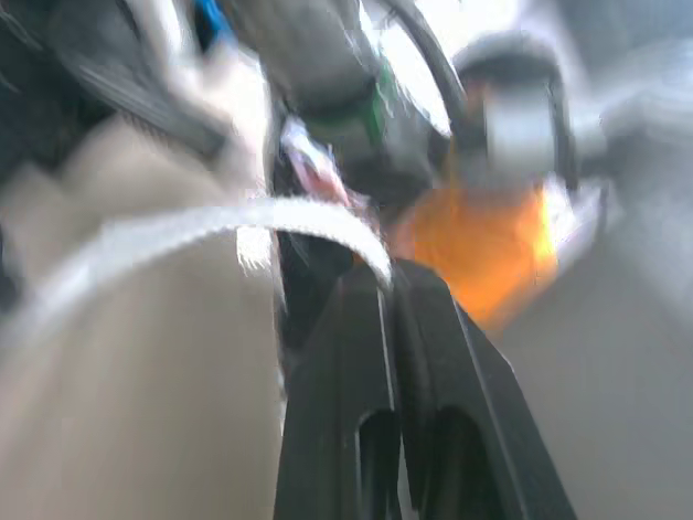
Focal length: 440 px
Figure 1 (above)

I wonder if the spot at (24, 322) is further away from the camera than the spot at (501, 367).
yes
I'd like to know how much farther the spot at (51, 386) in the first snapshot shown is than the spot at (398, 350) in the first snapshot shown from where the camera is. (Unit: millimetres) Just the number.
53
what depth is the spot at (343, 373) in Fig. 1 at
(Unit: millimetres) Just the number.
60
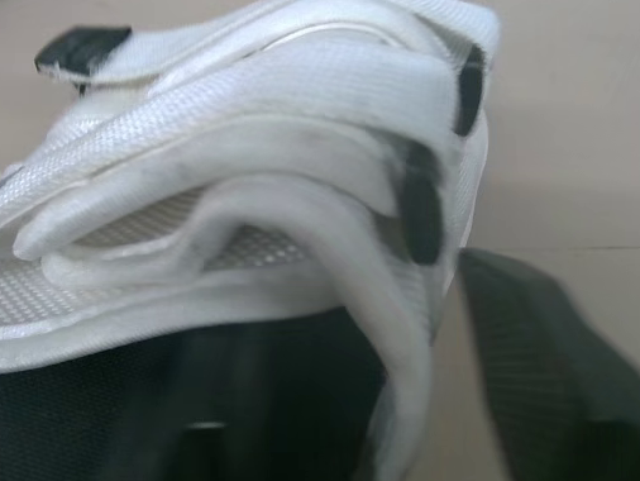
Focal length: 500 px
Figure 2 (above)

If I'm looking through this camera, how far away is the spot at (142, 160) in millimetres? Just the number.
68
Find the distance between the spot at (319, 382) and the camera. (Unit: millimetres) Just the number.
66
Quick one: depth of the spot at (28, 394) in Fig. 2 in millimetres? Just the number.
81
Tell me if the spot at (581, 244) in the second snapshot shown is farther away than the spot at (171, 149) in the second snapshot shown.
yes
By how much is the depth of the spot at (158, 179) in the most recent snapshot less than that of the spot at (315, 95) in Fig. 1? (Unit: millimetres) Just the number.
159
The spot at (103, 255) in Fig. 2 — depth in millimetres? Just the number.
78
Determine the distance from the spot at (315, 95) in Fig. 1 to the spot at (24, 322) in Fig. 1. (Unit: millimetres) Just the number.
165
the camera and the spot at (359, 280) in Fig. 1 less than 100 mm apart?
yes
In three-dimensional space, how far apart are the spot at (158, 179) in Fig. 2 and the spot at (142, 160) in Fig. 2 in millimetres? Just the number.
4
